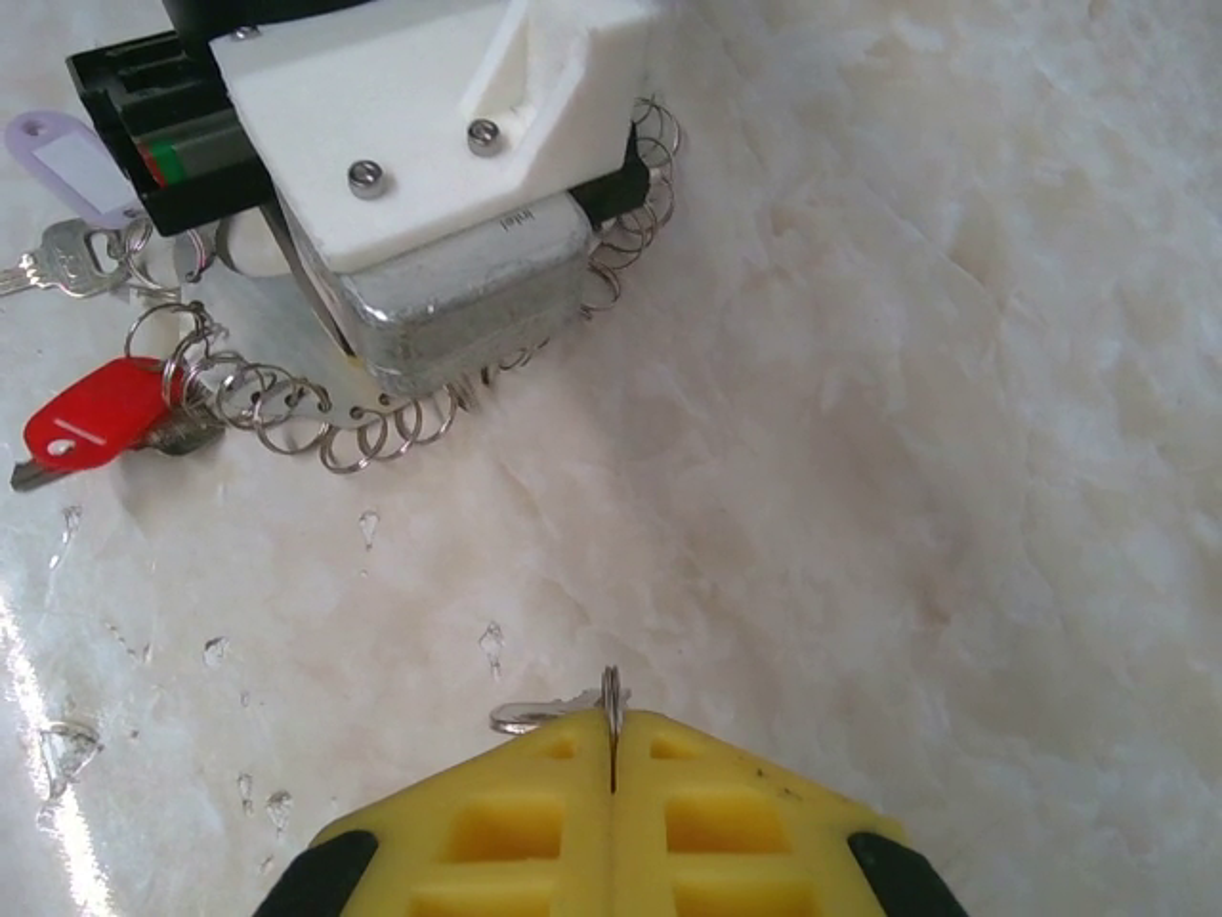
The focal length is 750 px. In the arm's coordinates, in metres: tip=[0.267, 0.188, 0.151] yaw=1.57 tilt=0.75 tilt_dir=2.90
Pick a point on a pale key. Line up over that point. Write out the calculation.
Pale key: at (58, 157)
Where the gripper would land: (511, 707)
Offset right in the picture ≈ -0.147 m
Offset up in the picture ≈ 0.165 m
Picture right, in the arm's axes = (cos(yaw), sin(yaw)) = (cos(1.57), sin(1.57)) = (0.001, 1.000)
Picture up, in the arm's axes = (-sin(yaw), cos(yaw)) = (-1.000, 0.001)
Move = offset right × picture right + offset up × picture up = -0.147 × (0.001, 1.000) + 0.165 × (-1.000, 0.001) = (-0.165, -0.147) m
Goal = tip + move = (0.267, 0.188) + (-0.165, -0.147) = (0.102, 0.041) m
Distance to move = √((-0.165)² + (-0.147)²) = 0.221 m
Already lined up (within 0.02 m)? 0.221 ≥ 0.02, so no
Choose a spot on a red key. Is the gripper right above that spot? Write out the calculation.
Red key: at (92, 415)
Where the gripper would land: (511, 707)
Offset right in the picture ≈ -0.116 m
Offset up in the picture ≈ 0.076 m
Picture right, in the arm's axes = (cos(yaw), sin(yaw)) = (cos(1.57), sin(1.57)) = (0.001, 1.000)
Picture up, in the arm's axes = (-sin(yaw), cos(yaw)) = (-1.000, 0.001)
Move = offset right × picture right + offset up × picture up = -0.116 × (0.001, 1.000) + 0.076 × (-1.000, 0.001) = (-0.076, -0.116) m
Goal = tip + move = (0.267, 0.188) + (-0.076, -0.116) = (0.191, 0.072) m
Distance to move = √((-0.076)² + (-0.116)²) = 0.139 m
Lined up (within 0.02 m)? 0.139 ≥ 0.02, so no
